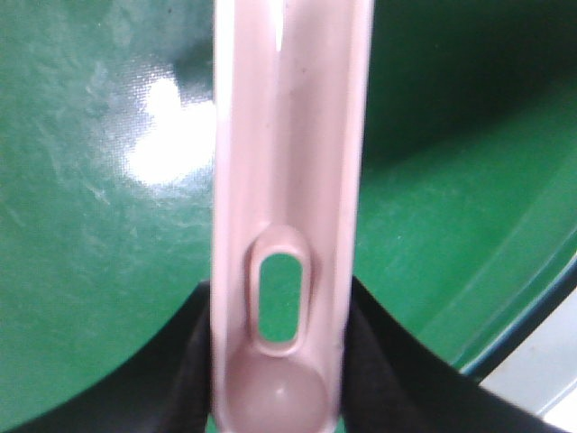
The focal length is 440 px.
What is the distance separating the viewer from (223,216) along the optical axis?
9.6 cm

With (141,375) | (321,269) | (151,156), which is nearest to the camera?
(141,375)

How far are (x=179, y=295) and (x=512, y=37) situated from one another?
6.80 inches

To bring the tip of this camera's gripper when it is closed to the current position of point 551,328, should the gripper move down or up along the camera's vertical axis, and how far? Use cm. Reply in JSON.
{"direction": "down", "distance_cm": 2.6}

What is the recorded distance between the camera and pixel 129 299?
8.41 inches

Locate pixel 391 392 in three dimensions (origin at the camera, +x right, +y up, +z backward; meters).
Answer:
(0.018, -0.030, -0.069)

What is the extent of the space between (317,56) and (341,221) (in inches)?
1.69

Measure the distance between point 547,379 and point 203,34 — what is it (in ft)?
0.647

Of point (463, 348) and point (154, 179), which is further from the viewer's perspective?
point (463, 348)

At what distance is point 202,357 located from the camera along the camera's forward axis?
0.293 feet

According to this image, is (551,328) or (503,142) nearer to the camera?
(503,142)

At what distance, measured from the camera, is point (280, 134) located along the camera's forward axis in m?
0.117

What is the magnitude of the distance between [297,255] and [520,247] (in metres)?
0.125

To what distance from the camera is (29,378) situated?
0.796 ft

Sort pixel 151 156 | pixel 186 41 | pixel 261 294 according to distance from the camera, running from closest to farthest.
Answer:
pixel 186 41, pixel 151 156, pixel 261 294

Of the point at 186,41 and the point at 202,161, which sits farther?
the point at 202,161

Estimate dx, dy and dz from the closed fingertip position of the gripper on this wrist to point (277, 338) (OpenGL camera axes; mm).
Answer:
(0, -38, -93)

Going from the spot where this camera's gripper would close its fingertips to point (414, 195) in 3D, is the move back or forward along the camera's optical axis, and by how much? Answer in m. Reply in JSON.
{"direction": "forward", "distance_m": 0.061}

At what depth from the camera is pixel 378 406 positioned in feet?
0.208

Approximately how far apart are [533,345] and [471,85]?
0.120 meters

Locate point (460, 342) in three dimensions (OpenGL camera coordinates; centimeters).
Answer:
(9.0, -7.0, -21.7)

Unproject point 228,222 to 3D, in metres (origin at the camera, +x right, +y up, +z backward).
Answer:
(-0.010, -0.005, -0.097)

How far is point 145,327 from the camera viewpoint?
0.726 ft

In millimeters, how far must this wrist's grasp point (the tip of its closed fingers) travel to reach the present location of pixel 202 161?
80

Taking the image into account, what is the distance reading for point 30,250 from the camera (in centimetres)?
20.3

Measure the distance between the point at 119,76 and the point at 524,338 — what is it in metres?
0.204

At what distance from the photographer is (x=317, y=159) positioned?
0.365 feet
